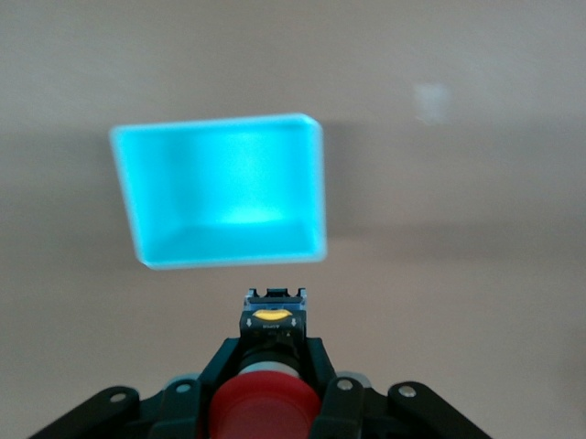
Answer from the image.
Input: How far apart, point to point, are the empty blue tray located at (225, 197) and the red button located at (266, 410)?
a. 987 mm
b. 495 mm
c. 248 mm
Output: c.
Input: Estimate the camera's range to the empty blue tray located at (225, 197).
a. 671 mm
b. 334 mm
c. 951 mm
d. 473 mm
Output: b.
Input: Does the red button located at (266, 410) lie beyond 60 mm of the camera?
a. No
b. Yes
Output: b.
